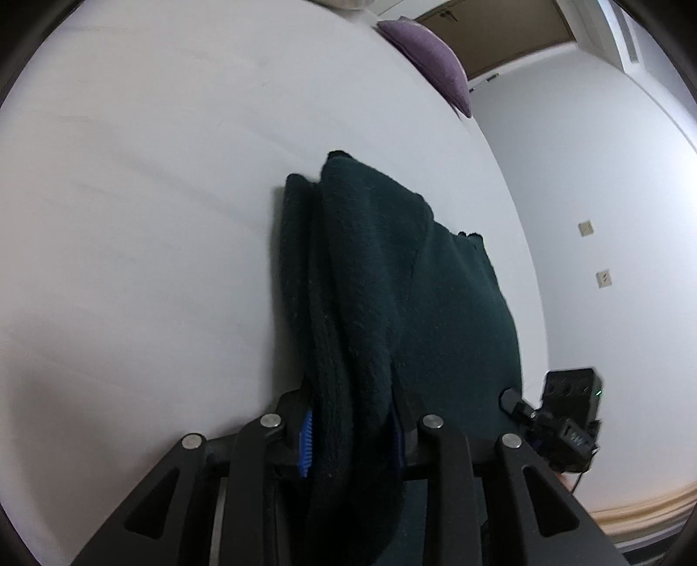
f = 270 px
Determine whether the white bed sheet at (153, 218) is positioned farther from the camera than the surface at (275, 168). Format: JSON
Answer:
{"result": false}
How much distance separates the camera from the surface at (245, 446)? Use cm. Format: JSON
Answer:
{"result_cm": 6.2}
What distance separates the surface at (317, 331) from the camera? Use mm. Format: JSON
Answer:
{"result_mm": 102}
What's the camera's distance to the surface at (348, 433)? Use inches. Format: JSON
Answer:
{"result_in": 3.6}
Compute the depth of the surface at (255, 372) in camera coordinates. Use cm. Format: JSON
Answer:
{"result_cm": 10.9}
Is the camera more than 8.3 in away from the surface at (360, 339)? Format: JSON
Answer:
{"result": false}
